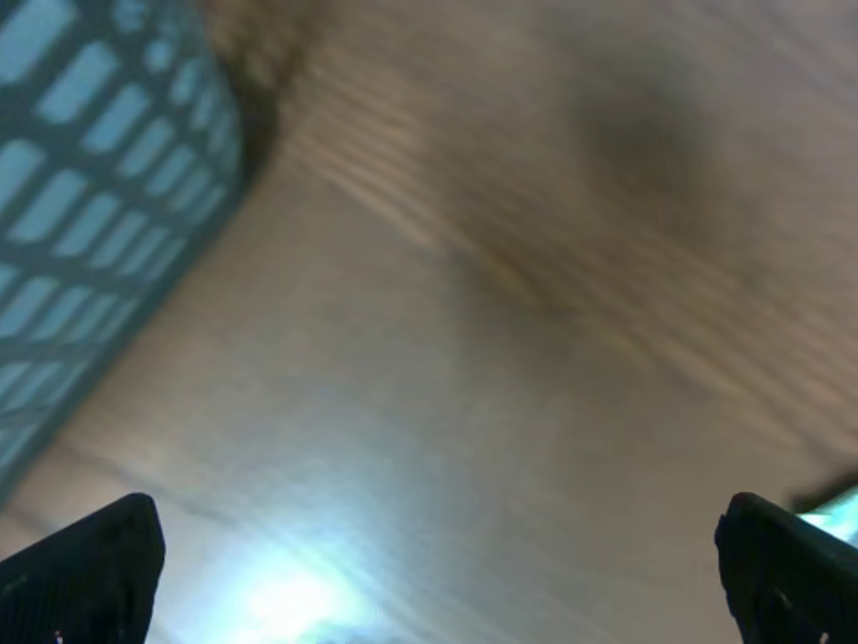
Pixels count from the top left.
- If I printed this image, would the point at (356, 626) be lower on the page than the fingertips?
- Yes.
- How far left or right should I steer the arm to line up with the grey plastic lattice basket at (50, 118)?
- 11.1 centimeters to the left.
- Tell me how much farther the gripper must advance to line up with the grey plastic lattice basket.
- 10.4 centimeters.
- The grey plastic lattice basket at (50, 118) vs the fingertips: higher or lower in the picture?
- Higher.
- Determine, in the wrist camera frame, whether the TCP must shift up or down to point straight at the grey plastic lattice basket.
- Up.
